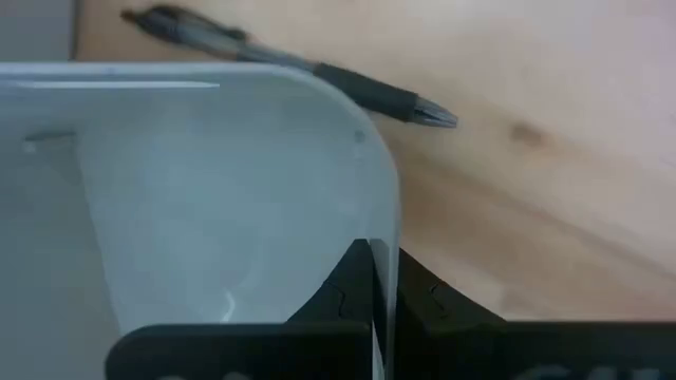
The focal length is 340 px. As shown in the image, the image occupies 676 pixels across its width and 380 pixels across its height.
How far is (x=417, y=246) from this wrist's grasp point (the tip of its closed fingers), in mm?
44

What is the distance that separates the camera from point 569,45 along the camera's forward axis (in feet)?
0.367

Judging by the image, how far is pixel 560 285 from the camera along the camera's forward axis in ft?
0.441

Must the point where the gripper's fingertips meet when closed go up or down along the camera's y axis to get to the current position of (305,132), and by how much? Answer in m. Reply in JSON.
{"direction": "up", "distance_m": 0.042}

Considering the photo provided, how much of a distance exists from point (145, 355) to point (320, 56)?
12.2cm

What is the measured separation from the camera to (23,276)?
14.4 cm

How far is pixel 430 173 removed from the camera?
0.447 feet

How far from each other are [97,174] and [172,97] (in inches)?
2.08

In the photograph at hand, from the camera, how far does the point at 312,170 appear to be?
0.461ft

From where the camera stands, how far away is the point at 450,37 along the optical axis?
12.1 centimetres

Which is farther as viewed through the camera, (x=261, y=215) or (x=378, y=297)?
(x=261, y=215)

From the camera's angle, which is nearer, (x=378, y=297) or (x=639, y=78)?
(x=378, y=297)

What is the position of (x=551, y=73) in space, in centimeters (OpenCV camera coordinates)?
(7.2, -4.1, 11.5)

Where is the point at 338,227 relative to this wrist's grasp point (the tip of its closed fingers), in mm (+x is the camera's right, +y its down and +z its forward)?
(-11, -4, 35)

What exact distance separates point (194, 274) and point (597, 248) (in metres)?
0.168

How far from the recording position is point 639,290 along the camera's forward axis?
0.419ft

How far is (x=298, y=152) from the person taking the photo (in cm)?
14.0

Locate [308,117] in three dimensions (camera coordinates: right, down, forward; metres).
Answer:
(-0.012, -0.029, 0.134)

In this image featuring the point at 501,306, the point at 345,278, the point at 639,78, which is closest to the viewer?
the point at 345,278

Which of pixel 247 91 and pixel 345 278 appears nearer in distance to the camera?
pixel 345 278

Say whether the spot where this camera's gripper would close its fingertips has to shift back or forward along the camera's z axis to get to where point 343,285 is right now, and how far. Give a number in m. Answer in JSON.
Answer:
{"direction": "back", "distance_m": 0.036}

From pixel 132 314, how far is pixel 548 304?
0.608 ft

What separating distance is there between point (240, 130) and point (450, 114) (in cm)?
8.3

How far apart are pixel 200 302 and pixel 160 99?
0.093 metres

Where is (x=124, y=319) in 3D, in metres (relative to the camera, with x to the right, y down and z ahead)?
(-0.103, 0.060, 0.162)

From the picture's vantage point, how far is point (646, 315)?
12.9 cm

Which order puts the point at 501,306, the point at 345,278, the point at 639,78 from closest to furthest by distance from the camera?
the point at 345,278 → the point at 639,78 → the point at 501,306
